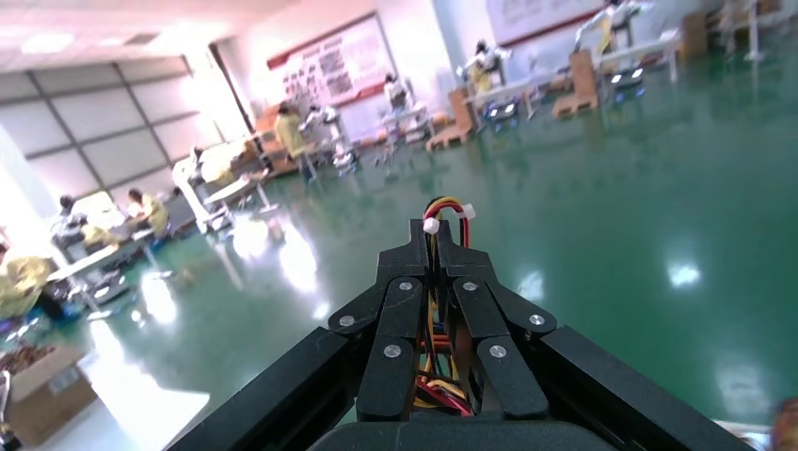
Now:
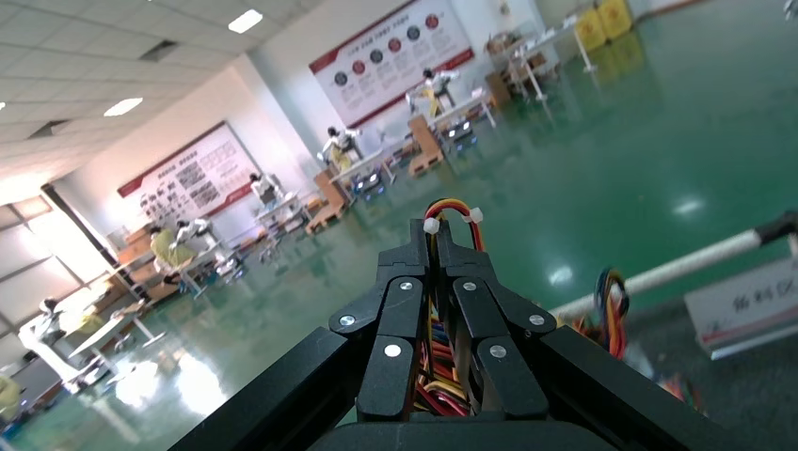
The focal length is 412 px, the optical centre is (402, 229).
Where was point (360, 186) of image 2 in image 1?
[493, 114]
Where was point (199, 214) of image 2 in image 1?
[330, 102]
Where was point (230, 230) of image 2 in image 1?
[354, 125]
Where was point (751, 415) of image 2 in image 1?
out of view
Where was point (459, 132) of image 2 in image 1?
[626, 80]
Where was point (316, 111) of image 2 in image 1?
[469, 20]
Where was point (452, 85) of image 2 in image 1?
[637, 20]
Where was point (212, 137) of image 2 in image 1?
[359, 27]
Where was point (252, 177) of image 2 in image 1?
[387, 77]
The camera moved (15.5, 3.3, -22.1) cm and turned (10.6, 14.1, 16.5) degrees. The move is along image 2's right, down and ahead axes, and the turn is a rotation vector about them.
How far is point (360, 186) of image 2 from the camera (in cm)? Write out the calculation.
Match in image 1: (493, 114)
Lens distortion: small
With the camera's turn undone = (493, 114) rotated by (-10.6, -14.1, -16.5) degrees = (366, 188)
Parallax in x = 366 - 360 = 6 px, too small to triangulate
Estimated depth ≈ 752.2 cm
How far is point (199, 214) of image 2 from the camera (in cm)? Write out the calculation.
Match in image 1: (330, 102)
Lens distortion: small
With the camera's turn undone = (330, 102) rotated by (-10.6, -14.1, -16.5) degrees = (199, 216)
Parallax in y = 216 - 214 = 2 px, too small to triangulate
Estimated depth ≈ 805.3 cm
